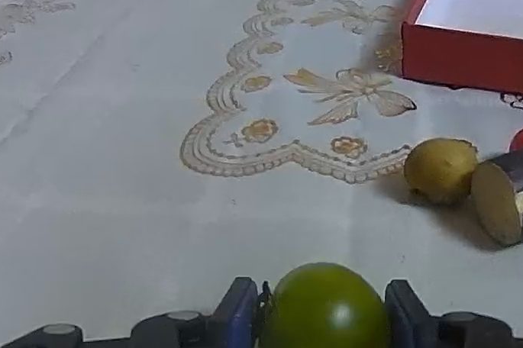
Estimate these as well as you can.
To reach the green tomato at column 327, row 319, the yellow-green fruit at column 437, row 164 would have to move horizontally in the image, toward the left.
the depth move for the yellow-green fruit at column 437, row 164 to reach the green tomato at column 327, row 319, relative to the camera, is closer
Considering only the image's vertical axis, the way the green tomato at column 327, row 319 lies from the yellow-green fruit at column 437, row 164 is down.
